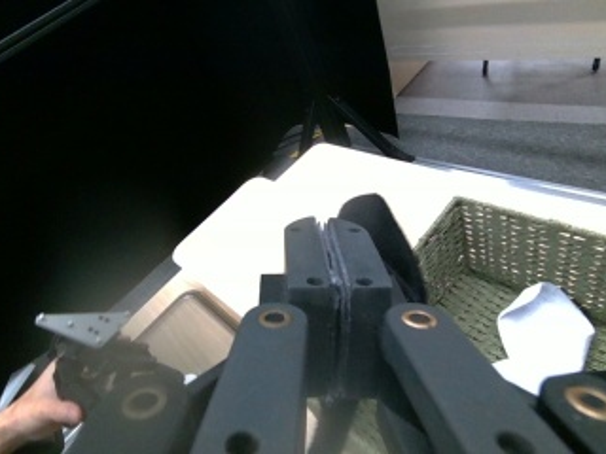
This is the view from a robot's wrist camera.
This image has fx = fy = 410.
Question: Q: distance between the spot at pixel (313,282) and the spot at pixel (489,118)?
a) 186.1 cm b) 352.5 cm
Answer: a

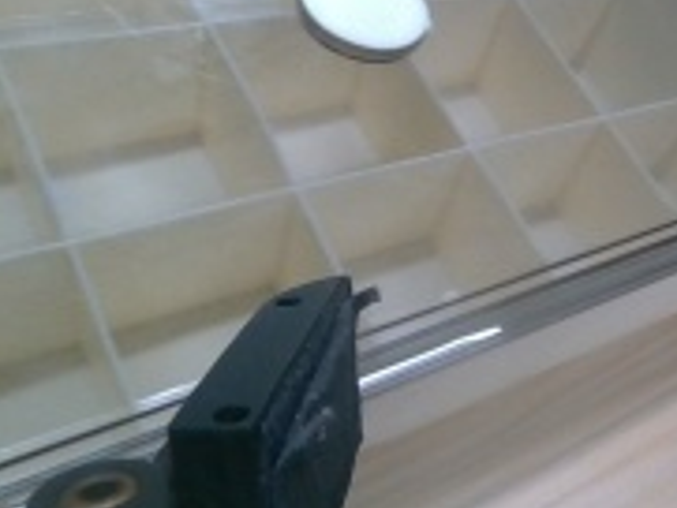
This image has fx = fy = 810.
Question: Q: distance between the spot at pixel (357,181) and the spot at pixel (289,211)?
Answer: 2.0 cm

